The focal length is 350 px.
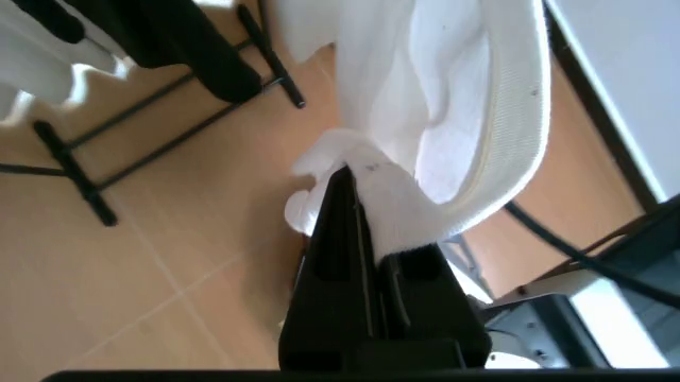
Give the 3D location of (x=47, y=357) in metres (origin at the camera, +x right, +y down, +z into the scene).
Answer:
(-0.946, 0.542, 1.120)

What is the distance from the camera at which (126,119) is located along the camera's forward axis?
46.65 inches

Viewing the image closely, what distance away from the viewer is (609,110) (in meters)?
1.312

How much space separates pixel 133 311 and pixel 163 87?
30.50 inches

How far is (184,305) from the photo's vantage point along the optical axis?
118.2 cm

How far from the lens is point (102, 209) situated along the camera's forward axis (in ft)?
3.749

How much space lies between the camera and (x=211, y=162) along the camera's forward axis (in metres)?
1.218

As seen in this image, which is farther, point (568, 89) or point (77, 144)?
point (568, 89)

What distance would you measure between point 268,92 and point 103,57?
1.713 feet

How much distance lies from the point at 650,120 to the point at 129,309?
6.304 ft

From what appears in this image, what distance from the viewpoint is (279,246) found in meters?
1.230

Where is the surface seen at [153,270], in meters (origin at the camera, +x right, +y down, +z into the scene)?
(-0.630, 0.271, 1.176)

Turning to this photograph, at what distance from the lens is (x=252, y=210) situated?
1.226 m

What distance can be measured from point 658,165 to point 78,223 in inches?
81.61

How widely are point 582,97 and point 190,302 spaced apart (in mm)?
1668

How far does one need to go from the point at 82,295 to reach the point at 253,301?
1.837 ft

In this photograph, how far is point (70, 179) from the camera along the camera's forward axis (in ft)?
3.774

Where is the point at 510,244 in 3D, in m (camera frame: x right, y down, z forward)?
(0.664, 0.207, 1.332)

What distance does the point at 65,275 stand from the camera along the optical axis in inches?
44.80
